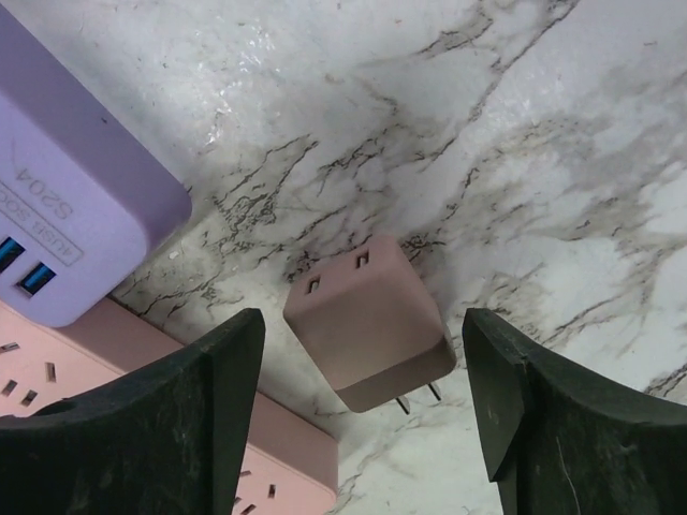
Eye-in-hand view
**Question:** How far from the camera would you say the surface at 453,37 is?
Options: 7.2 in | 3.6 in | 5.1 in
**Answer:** 5.1 in

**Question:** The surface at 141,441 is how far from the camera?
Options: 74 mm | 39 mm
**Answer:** 74 mm

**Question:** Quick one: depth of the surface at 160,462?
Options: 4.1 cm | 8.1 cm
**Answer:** 8.1 cm

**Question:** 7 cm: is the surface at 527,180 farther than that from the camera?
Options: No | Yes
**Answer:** Yes

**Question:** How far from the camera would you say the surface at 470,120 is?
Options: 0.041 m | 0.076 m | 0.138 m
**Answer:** 0.138 m

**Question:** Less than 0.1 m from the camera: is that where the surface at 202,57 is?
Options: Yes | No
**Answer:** No

